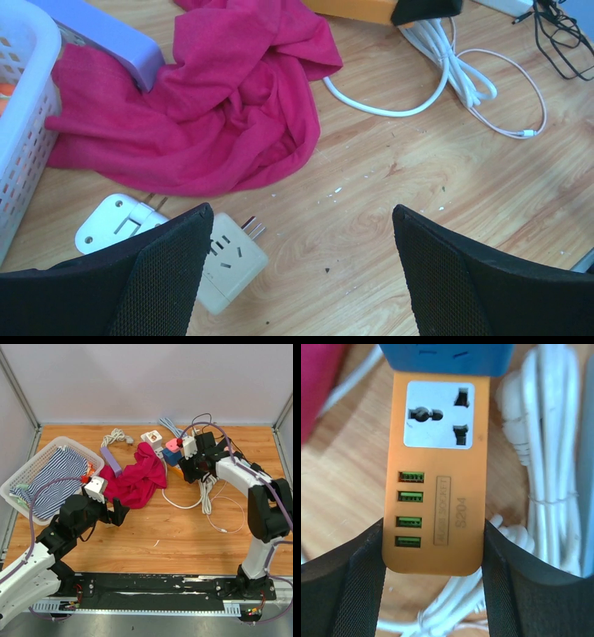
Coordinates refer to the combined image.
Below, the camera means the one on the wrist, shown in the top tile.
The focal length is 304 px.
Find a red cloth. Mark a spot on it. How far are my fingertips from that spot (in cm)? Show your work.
Where the fingertips would meet: at (300, 209), depth ≈ 14.9 cm
Red cloth: at (210, 104), depth ≈ 28.7 cm
Forward = object depth - fingertip depth = 28.7 - 14.9 = 13.8 cm
Right of the fingertips ≈ -8.7 cm
Down from the fingertips ≈ -8.2 cm
Distance = sqrt(forward^2 + right^2 + down^2) = sqrt(13.8^2 + (-8.7)^2 + (-8.2)^2) = 18.3 cm
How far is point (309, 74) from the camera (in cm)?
35.2
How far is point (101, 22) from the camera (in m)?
0.272
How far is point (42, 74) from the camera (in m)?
0.199
